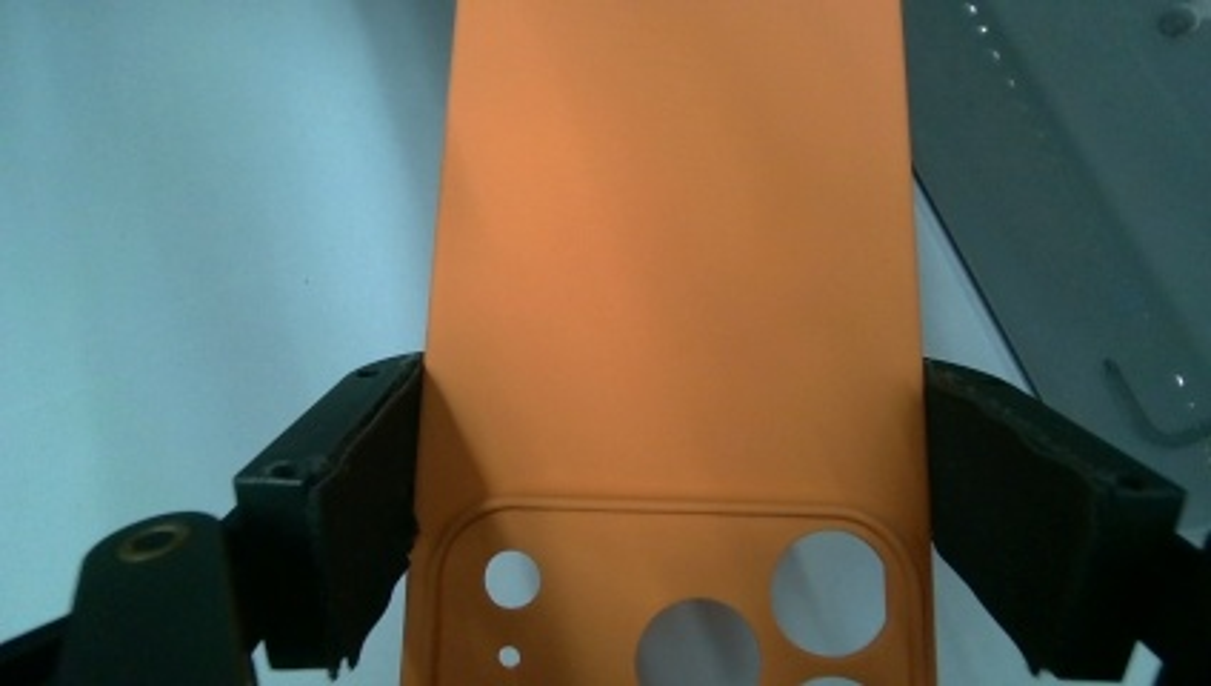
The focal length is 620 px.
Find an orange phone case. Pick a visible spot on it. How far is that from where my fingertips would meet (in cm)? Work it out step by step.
Where the fingertips would meet: at (653, 378), depth ≈ 11.2 cm
Orange phone case: at (675, 418), depth ≈ 7.8 cm
Ahead = object depth − fingertip depth = 7.8 − 11.2 = -3.4 cm
Right of the fingertips ≈ 0.0 cm
Down from the fingertips ≈ 0.3 cm
Straight-line distance = √(ahead² + right² + down²) = √((-3.4)² + 0.0² + 0.3²) = 3.4 cm
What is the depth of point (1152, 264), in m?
0.15
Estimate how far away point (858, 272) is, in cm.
8.1
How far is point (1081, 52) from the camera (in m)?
0.16
